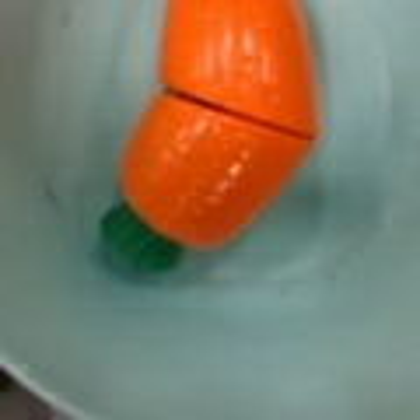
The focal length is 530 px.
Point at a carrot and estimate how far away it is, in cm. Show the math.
Pixel: (236, 117)
Endpoints: (143, 112), (301, 160)
Size in the image = sqrt((301 - 143)^2 + (160 - 112)^2) = 165 px
True size ≈ 3.4 cm
Distance = focal length * true size / size in the image = 530 * 3.4 / 165 = 10.9 cm
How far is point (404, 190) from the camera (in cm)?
13.7
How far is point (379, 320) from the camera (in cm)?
12.7
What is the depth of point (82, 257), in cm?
12.9
